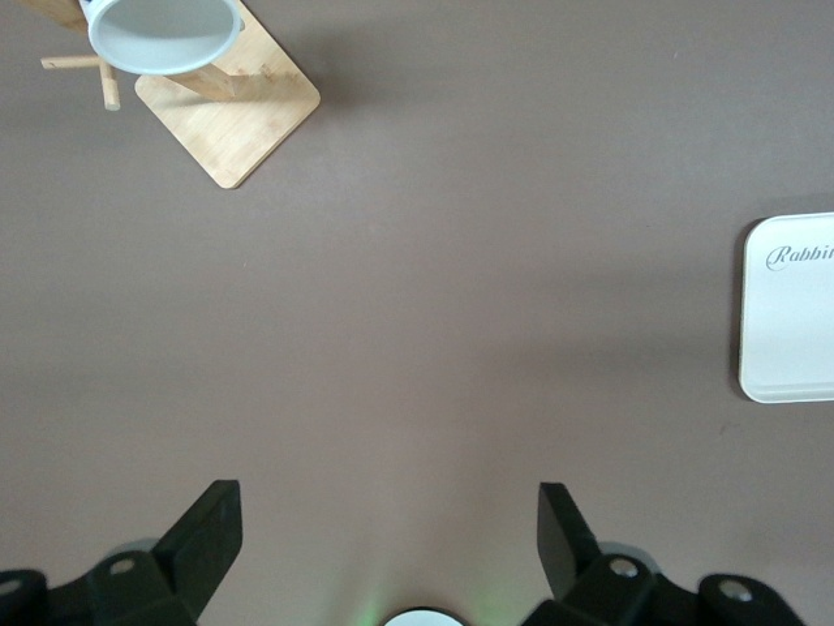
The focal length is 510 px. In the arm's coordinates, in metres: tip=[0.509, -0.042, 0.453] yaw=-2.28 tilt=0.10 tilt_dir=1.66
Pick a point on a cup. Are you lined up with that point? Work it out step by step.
Cup: pixel (160, 38)
Going straight down, the gripper lands at: (440, 308)
Error right in the picture ≈ -0.170 m
Error up in the picture ≈ 0.219 m
Picture right, in the arm's axes = (cos(yaw), sin(yaw)) = (cos(-2.28), sin(-2.28)) = (-0.651, -0.759)
Picture up, in the arm's axes = (-sin(yaw), cos(yaw)) = (0.759, -0.651)
Move = error right × picture right + error up × picture up = -0.170 × (-0.651, -0.759) + 0.219 × (0.759, -0.651) = (0.277, -0.014) m
Target = tip + move = (0.509, -0.042) + (0.277, -0.014) = (0.786, -0.056) m
Length of the move = √(0.277² + (-0.014)²) = 0.277 m
Lined up (within 0.02 m)? 0.277 ≥ 0.02, so no
